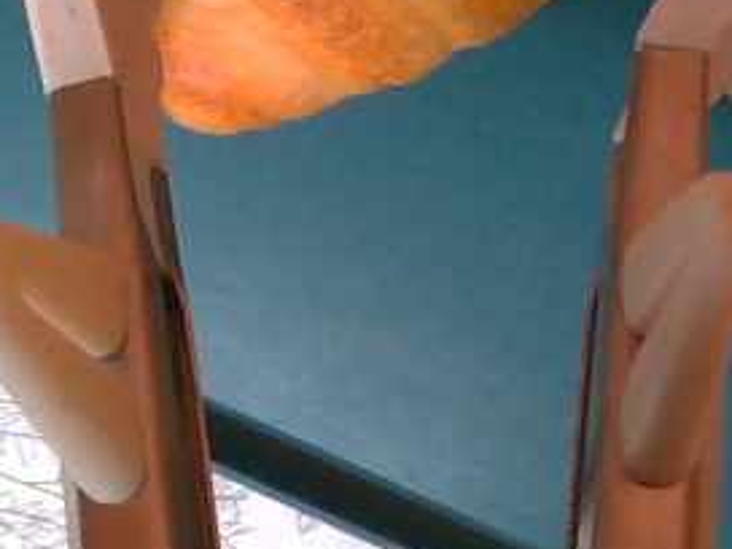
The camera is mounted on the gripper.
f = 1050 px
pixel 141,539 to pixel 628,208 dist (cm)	4.7
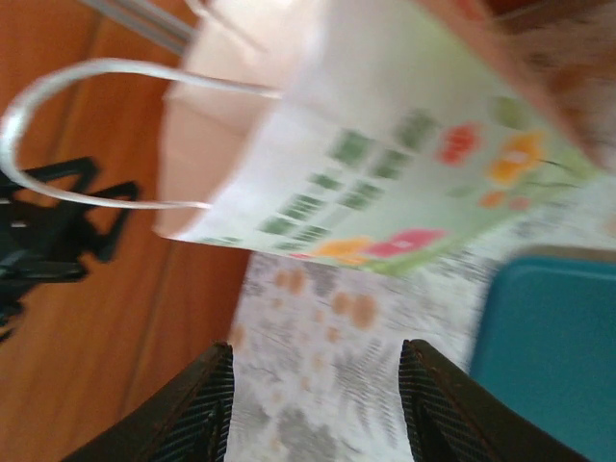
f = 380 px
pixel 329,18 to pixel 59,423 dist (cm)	70.4
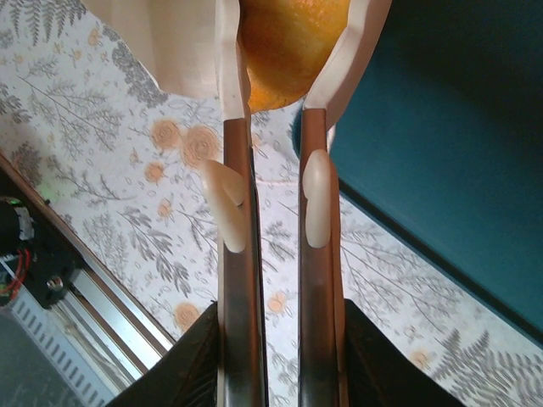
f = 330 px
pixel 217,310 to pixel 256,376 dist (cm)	1.8
